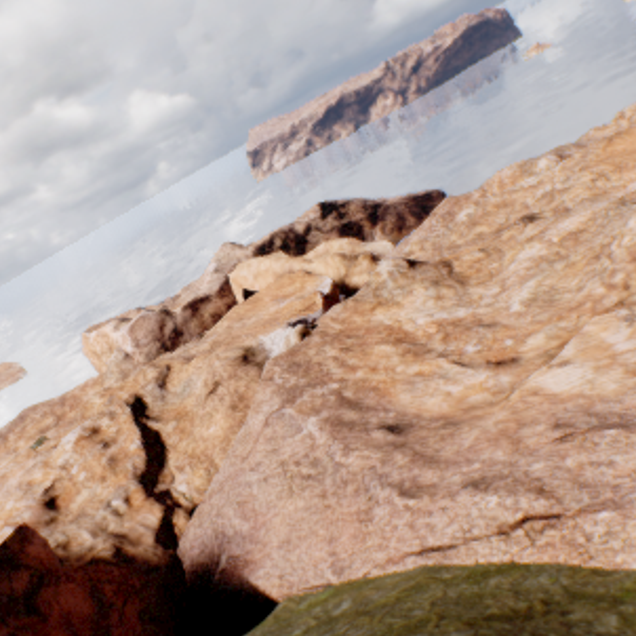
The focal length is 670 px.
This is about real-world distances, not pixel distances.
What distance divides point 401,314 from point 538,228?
996 cm

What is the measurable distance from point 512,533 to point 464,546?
1.60 meters

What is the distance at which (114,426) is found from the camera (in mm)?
48637

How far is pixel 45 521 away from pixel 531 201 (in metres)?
41.1

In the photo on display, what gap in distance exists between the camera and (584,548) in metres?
20.3

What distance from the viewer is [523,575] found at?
800 inches

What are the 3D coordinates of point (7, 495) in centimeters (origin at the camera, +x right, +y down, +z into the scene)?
(-2260, 1304, 4554)

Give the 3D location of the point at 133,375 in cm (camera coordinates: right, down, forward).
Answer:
(-1626, 516, 5670)

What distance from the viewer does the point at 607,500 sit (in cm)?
2089

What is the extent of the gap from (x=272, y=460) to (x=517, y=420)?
12371mm

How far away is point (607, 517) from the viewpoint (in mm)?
20425

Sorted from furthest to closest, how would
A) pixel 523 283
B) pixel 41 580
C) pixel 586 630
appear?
pixel 523 283
pixel 41 580
pixel 586 630

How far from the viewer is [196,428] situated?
1784 inches

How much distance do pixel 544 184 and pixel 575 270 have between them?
18807mm

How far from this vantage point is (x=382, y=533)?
25234 millimetres

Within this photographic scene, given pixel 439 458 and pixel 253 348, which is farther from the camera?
pixel 253 348

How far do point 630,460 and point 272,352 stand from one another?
28.0m

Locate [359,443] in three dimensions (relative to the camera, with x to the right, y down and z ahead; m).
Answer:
(1.51, 5.48, 29.97)

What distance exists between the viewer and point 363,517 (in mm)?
26730

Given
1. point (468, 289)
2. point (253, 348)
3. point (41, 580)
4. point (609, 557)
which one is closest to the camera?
point (609, 557)

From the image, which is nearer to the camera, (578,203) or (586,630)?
(586,630)

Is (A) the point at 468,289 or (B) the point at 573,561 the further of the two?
(A) the point at 468,289

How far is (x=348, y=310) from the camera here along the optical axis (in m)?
47.0
